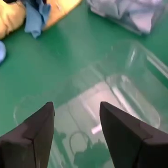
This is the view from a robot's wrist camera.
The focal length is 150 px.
### Is the basket located at (149, 94) left or right of the robot hand?
Right

### How far is the basket located at (149, 94) in front of your fingers, counting only the gripper's forward direction?
About 20.5cm

